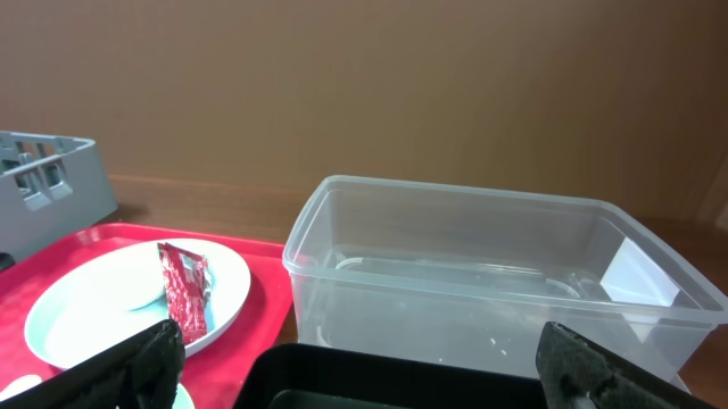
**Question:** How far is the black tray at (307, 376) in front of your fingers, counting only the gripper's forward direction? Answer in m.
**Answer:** 0.13 m

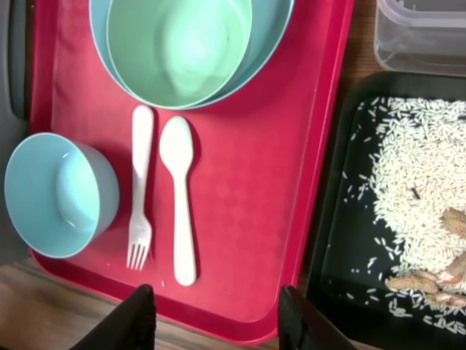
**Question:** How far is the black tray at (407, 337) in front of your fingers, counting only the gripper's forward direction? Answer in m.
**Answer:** 0.10 m

